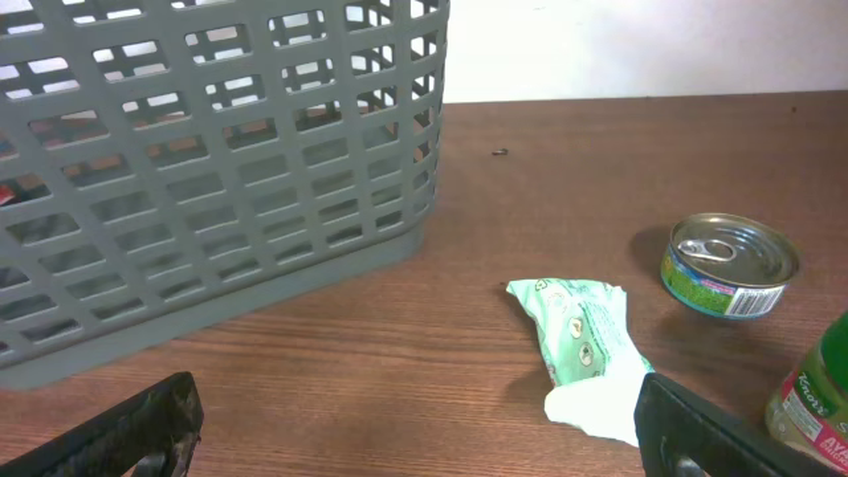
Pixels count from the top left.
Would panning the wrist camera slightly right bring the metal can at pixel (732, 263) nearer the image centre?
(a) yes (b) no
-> a
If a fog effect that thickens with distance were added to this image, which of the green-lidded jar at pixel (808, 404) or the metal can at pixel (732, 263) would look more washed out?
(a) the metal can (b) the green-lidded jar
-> a
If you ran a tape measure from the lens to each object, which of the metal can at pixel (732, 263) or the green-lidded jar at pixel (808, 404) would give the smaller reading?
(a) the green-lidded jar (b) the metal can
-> a
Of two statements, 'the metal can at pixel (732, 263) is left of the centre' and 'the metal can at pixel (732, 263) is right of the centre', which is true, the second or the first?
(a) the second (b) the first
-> a
